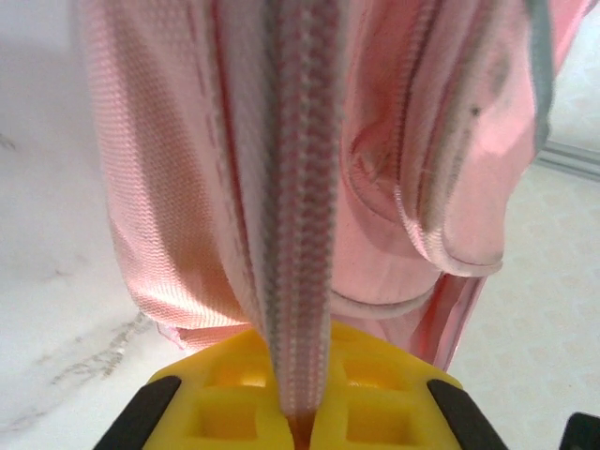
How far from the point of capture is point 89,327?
132 millimetres

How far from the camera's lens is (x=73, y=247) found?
115 mm

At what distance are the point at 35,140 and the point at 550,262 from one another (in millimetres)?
728

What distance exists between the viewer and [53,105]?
9.5 centimetres

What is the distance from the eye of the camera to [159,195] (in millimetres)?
76

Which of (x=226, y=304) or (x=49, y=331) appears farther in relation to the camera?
(x=49, y=331)

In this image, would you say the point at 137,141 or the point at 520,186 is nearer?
the point at 137,141

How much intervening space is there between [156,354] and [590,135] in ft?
2.413

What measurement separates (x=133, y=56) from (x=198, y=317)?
0.062 metres

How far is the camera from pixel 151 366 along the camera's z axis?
168 millimetres

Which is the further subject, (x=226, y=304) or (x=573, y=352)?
(x=573, y=352)

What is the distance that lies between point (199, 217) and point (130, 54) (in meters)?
0.033

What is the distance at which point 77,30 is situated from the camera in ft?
0.304

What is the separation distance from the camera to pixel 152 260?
0.085 metres

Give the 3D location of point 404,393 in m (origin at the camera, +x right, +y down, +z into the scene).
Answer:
(0.017, 0.028, 0.059)

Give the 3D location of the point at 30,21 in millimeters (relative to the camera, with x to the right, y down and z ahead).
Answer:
(-62, -47, 85)

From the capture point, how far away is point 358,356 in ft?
0.233

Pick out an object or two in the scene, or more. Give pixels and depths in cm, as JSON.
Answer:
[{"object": "student bag", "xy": [179, 187], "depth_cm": 7.5}]
